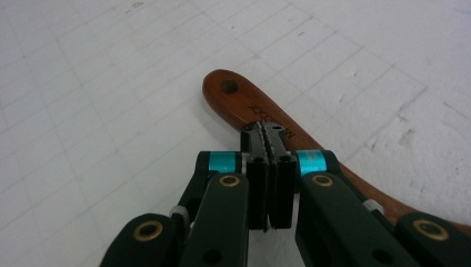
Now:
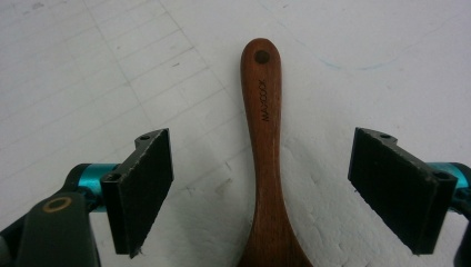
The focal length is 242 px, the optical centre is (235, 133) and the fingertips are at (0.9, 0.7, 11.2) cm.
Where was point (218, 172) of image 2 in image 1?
[393, 125]
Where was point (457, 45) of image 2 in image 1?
out of view
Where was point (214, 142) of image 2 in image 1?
[376, 97]
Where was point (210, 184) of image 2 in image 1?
[390, 137]
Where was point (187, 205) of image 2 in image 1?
[372, 161]
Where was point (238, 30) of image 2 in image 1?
out of view
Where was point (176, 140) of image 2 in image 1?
[332, 101]
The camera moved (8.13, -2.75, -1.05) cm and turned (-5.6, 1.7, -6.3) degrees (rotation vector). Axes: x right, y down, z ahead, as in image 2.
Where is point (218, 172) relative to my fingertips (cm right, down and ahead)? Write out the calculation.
Same point in image 1: (393, 125)
Lens distortion: small
Without the rotation = (393, 125) rotated by (5.6, -1.7, 6.3) degrees = (385, 118)
Shift in x = 385 - 218 = 167 px
Pixels from centre = 385 - 235 = 150 px
Depth = (focal length × move right - pixels from centre × move ahead) / shift = (242 × 8.13 - 150 × (-1.05)) / 167 = (1967.46 - (-157.5)) / 167 = 2124.96 / 167 = 12.7 cm
Right of the camera = (x - centre x) × depth / focal length = (218 - 235) × 12.7 / 242 = -0.9 cm
Down from the camera = (y - centre y) × depth / focal length = (172 - 133) × 12.7 / 242 = 2.0 cm
Offset = (right, down, depth) - fingertips = (-0.9, 2.0, 12.7) - (0.9, 0.7, 11.2) = (-1.8, 1.3, 1.5) cm
Between the fingers? no
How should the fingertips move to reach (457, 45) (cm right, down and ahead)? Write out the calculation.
Same point in image 1: out of view, so can't triangulate
Depth by eye ≈ 15.1 cm
Right of the camera = (x - centre x) × depth / focal length = (457 - 235) × 15.1 / 242 = 13.9 cm
Down from the camera = (y - centre y) × depth / focal length = (45 - 133) × 15.1 / 242 = -5.5 cm
Offset = (right, down, depth) - fingertips = (13.9, -5.5, 15.1) - (0.9, 0.7, 11.2) = (13.0, -6.2, 3.9) cm
Between the fingers? no
